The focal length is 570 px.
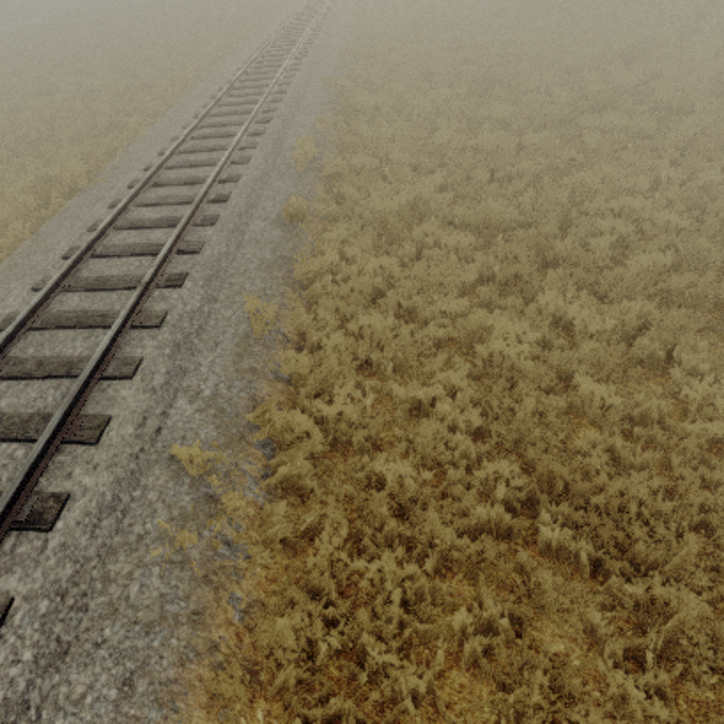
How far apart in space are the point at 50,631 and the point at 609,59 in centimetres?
2095

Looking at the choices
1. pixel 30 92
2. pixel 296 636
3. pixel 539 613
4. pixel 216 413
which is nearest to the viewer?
pixel 296 636

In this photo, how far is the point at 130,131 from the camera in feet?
51.0

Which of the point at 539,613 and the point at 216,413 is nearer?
the point at 539,613

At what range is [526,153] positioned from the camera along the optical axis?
13.5 m

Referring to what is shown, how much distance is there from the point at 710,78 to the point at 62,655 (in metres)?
19.4

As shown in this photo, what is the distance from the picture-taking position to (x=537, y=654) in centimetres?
490

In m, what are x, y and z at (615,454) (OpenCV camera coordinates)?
(2.63, 0.96, 6.46)

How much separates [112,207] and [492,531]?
9.52 metres

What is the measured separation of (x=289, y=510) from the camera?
5.40m

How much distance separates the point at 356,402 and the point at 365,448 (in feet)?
1.88

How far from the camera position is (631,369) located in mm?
7033

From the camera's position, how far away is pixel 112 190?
12031 millimetres

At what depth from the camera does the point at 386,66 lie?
20.3 meters

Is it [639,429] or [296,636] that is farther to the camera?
[639,429]

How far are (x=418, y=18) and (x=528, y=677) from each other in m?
32.3

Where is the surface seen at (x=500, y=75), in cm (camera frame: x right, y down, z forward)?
(414, -887, 1788)

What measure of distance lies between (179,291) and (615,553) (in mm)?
6347

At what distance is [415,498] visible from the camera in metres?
5.94

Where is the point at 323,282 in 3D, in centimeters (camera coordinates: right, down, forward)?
(-65, -127, 887)

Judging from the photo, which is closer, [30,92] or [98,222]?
[98,222]

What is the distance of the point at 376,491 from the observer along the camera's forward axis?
19.8 feet

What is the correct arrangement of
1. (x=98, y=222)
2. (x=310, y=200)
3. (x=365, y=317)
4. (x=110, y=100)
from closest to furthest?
(x=365, y=317), (x=98, y=222), (x=310, y=200), (x=110, y=100)
